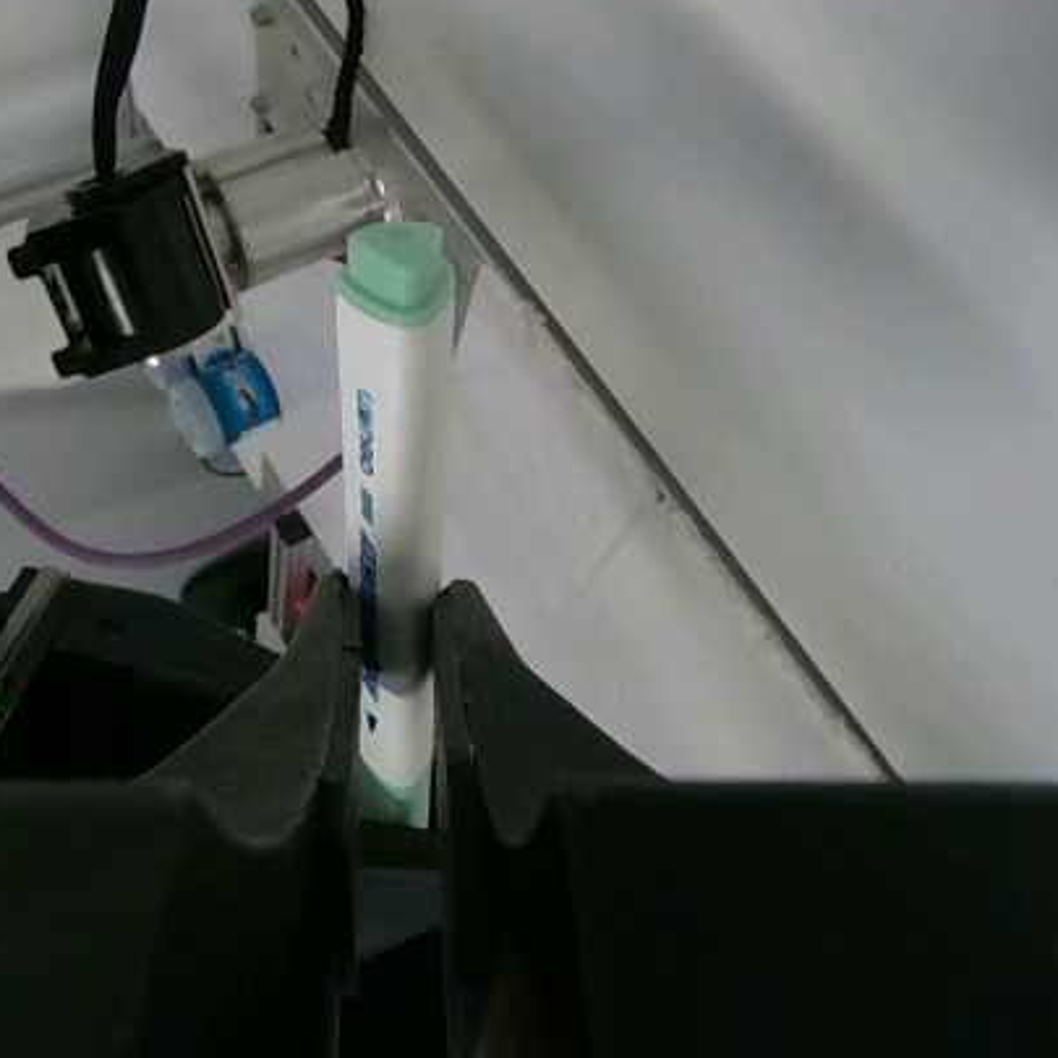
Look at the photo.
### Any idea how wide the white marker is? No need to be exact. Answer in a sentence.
The span of the white marker from edge to edge is 1 centimetre.

